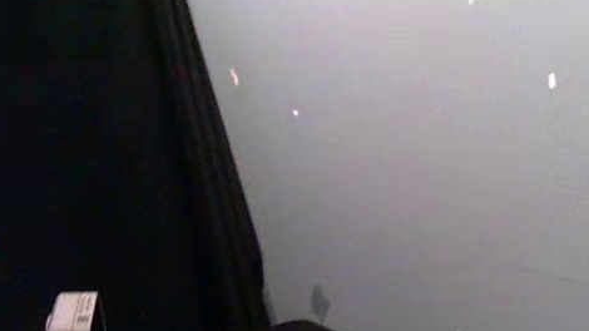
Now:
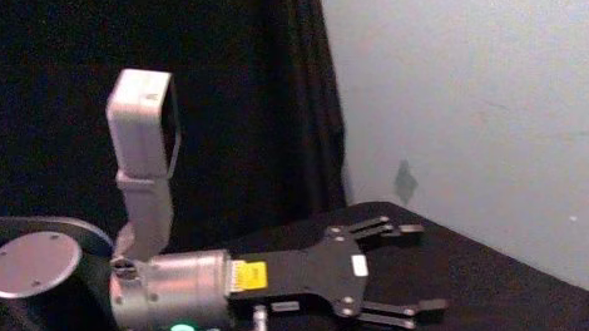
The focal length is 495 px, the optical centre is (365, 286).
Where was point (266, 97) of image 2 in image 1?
[185, 232]
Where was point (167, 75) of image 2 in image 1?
[95, 295]
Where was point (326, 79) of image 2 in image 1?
[240, 214]
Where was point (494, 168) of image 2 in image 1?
[391, 292]
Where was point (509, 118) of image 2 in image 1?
[397, 252]
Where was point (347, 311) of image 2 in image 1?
out of view
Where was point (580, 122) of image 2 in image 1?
[451, 258]
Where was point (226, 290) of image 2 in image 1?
out of view
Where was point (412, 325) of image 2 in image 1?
out of view
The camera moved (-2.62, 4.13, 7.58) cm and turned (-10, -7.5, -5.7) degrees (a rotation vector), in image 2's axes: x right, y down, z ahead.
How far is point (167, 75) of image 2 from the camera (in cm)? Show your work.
Same point in image 1: (95, 295)
Lens distortion: small
Without the rotation = (95, 295) rotated by (10, 7.5, 5.7) degrees = (175, 187)
Parallax in y = 187 - 75 = 112 px
Pixels from centre = 187 - 286 = -99 px
Depth = (focal length * move down - pixels from centre * move ahead) / parallax = (495 * 4.13 - (-99) * 7.58) / 112 = (2044.35 - (-750.42)) / 112 = 2794.77 / 112 = 25.0 cm
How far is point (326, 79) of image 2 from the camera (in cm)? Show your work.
Same point in image 1: (240, 214)
Lens distortion: small
Without the rotation = (240, 214) rotated by (10, 7.5, 5.7) degrees = (315, 116)
Parallax in y = 116 - 79 = 37 px
Pixels from centre = 116 - 286 = -170 px
Depth = (focal length * move down - pixels from centre * move ahead) / parallax = (495 * 4.13 - (-170) * 7.58) / 37 = (2044.35 - (-1288.6)) / 37 = 3332.95 / 37 = 90.1 cm
